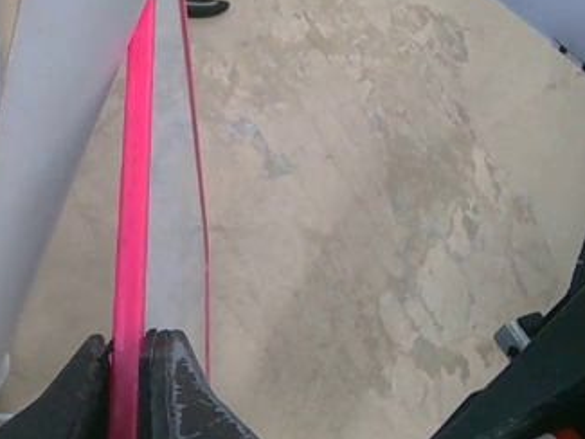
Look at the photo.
Input: What's the camera's distance to the point at (211, 348)? (in centimetres)
Output: Roughly 47.6 cm from the viewpoint.
Input: Distance from the point at (200, 286) to the point at (182, 412)? (in centimetres)
Output: Around 39.3 cm.
Input: Estimate the camera's range to the point at (378, 80). (in centimetres)
Output: About 66.5 cm.
Input: What distance separates the point at (182, 412) from the camera? (in centimetres)
Output: That's 10.0 cm.
Input: How long would a straight line from the point at (312, 279) to the point at (128, 375) be? (in centimetres)
Output: About 41.0 cm apart.
Input: the depth at the point at (128, 375)? (in centimetres)
Output: It's roughly 12.8 cm from the lens.
Input: How far is it from the point at (378, 80) over to the point at (378, 319)? (in centimetres)
Output: roughly 22.0 cm
